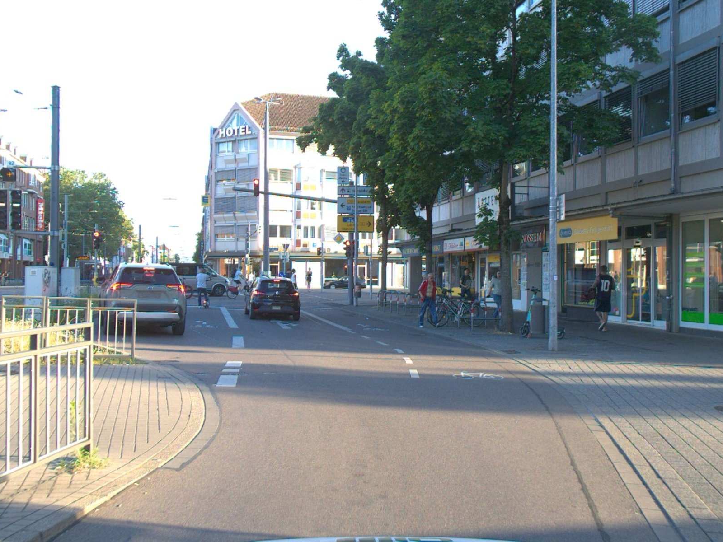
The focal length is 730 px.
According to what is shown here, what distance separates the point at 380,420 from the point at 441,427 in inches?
26.0

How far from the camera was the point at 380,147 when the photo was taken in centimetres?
2334

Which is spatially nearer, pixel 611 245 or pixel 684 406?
pixel 684 406

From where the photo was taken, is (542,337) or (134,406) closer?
(134,406)

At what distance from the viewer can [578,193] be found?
2458 centimetres

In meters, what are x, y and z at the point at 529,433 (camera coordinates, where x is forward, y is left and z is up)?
(6.97, -1.60, -1.48)

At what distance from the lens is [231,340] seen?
16596 mm

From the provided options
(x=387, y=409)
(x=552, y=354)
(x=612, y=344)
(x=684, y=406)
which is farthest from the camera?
(x=612, y=344)

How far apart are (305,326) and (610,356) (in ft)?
34.1

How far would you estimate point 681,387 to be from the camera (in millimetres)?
10083

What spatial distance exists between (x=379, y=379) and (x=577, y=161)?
16.6 meters

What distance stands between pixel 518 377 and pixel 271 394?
397 cm

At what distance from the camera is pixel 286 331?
20.0 m

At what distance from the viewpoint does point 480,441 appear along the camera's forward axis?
6.62 meters

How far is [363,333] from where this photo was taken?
20.1 m

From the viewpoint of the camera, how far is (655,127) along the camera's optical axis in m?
21.4

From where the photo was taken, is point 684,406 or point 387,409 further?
point 684,406

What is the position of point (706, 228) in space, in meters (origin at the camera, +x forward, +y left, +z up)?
(18.23, -8.58, 1.01)

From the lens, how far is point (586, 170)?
24057mm

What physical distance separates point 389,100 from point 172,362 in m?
9.98

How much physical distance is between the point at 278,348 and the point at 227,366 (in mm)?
3740

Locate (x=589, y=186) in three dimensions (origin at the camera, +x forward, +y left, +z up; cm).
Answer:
(2391, -744, 264)

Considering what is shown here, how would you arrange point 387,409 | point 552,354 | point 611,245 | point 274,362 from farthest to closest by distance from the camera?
point 611,245 → point 552,354 → point 274,362 → point 387,409
